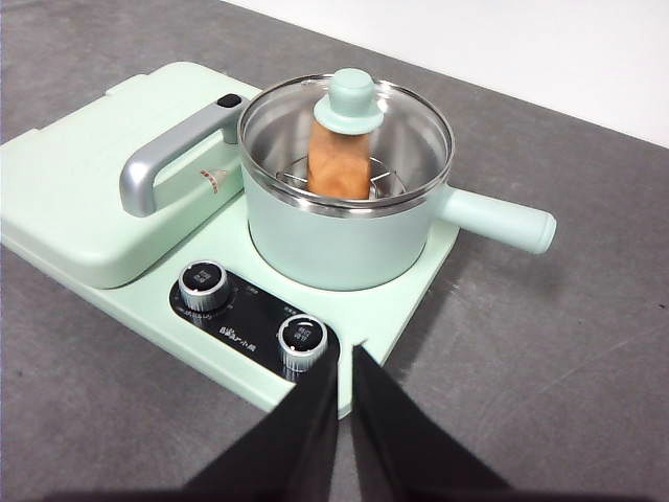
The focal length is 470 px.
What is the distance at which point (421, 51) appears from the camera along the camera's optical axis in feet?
2.31

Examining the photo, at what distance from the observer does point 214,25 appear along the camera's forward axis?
75.5 centimetres

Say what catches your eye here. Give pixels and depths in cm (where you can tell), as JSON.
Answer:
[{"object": "glass lid", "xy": [350, 137]}, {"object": "potato", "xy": [340, 166], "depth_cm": 33.9}, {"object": "pot", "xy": [345, 224], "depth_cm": 30.3}]

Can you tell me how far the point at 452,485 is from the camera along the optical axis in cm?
6.6

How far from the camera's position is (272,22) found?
77.8 cm

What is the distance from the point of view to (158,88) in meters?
0.47

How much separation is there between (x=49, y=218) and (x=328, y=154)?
0.21 metres

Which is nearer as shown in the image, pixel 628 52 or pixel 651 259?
pixel 651 259

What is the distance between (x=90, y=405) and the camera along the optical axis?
1.119ft

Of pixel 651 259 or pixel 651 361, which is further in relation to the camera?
pixel 651 259

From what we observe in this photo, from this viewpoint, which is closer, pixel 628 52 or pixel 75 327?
pixel 75 327

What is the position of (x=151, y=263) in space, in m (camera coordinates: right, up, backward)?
(-0.144, -0.010, -0.356)

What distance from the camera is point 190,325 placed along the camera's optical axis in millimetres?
327

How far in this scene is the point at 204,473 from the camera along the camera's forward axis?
0.231ft

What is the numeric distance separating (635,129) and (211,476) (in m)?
0.71

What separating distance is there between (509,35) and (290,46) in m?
0.32

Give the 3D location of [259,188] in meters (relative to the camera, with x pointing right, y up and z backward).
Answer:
(-0.056, 0.041, -0.317)

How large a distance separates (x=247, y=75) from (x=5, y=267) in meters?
0.40
